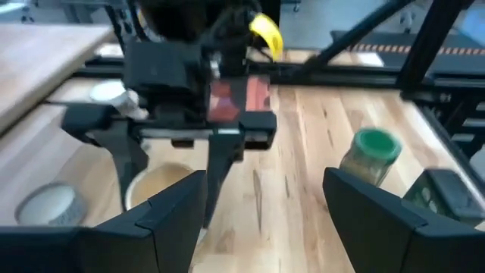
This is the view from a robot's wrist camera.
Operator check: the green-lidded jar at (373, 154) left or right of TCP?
Right
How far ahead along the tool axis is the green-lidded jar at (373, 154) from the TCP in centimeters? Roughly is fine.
12 cm
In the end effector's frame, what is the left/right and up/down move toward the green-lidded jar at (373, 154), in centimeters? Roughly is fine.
Right 11 cm, down 4 cm
